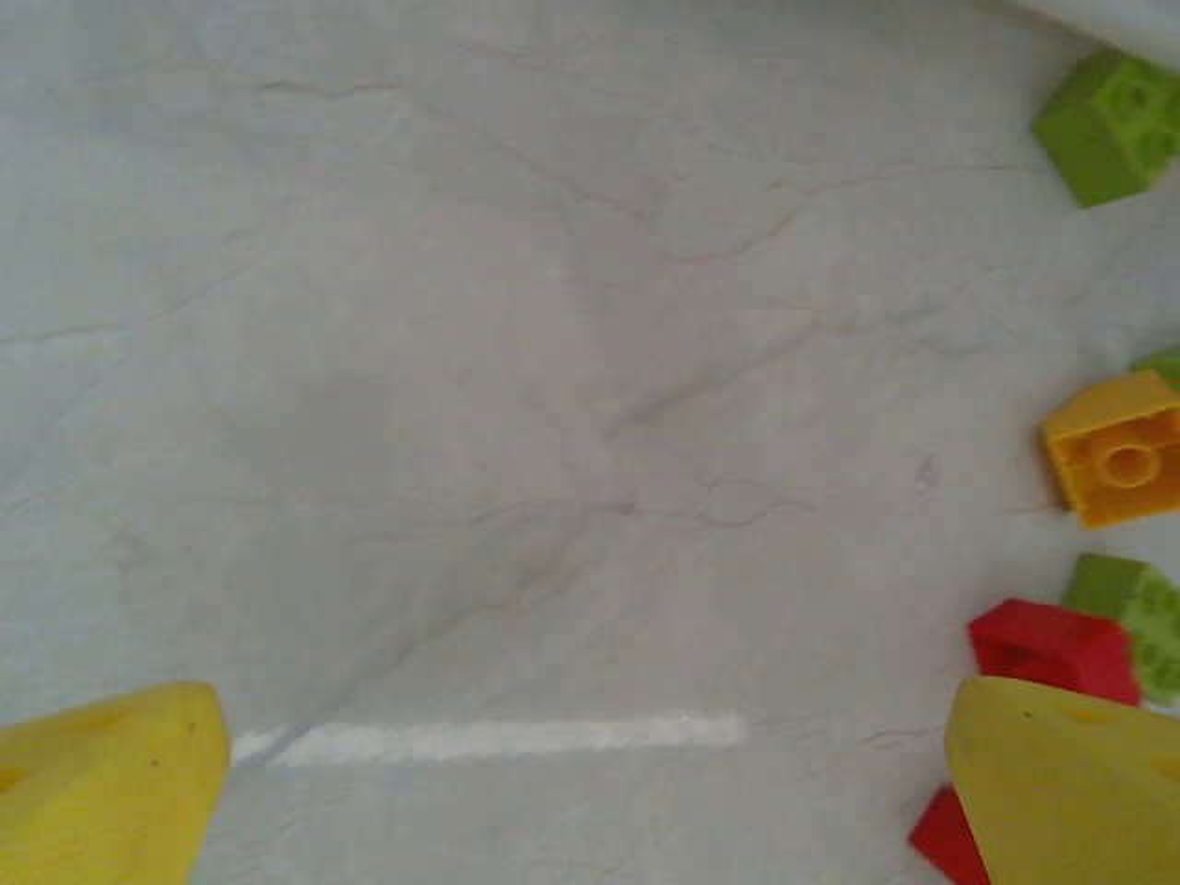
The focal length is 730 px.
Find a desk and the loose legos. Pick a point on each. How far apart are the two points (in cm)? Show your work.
Desk: at (554, 369), depth: about 16.2 cm
Loose legos: at (1114, 448), depth: about 19.8 cm
Gap in the image plane: about 15.5 cm
Depth gap = 19.8 - 16.2 = 3.6 cm
Total distance = sqrt(gap in the image plane^2 + depth gap^2) = sqrt(15.5^2 + 3.6^2) = 15.9 cm
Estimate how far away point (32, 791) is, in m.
0.06
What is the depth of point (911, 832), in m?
0.20
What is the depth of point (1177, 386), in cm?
21.5
